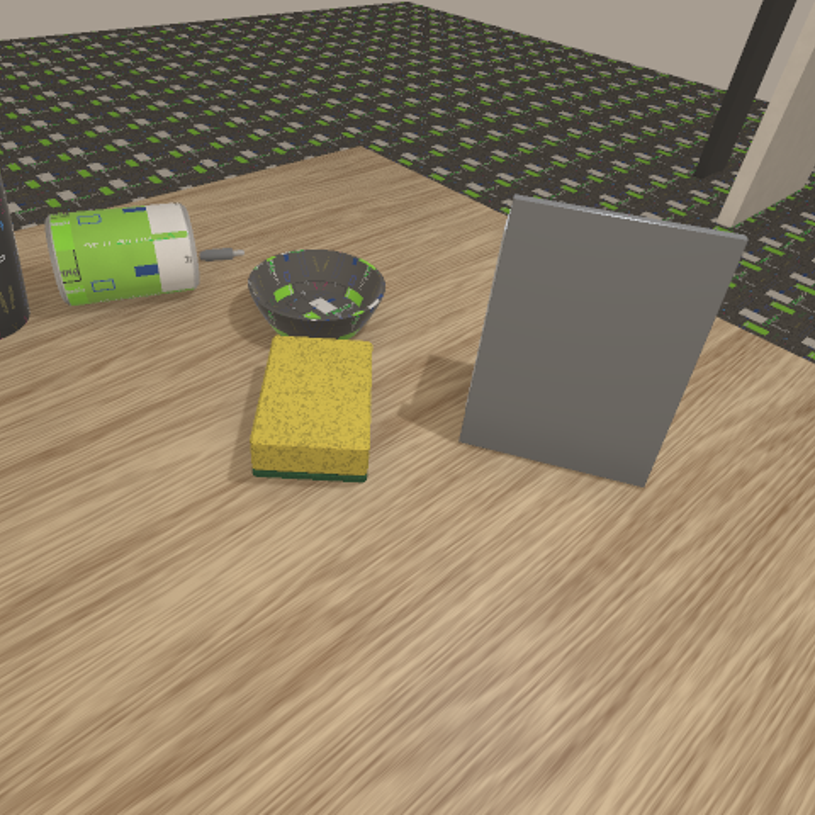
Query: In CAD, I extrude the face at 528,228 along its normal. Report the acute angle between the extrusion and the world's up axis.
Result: 79 deg.
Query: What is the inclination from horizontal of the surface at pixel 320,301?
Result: 0 deg.
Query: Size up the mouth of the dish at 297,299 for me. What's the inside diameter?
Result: 4.2 inches.
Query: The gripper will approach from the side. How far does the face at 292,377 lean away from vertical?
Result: 90 deg.
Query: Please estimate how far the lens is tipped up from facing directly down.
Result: 49 deg.
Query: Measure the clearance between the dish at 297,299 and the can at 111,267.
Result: 1.7 inches.
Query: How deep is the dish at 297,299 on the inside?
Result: 1.3 inches.
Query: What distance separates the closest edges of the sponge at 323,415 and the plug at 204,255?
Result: 6.8 inches.
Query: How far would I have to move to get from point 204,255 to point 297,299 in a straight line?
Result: 4.4 inches.
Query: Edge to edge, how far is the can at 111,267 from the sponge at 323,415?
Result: 4.4 inches.
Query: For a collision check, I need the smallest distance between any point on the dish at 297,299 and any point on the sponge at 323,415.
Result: 0.7 inches.
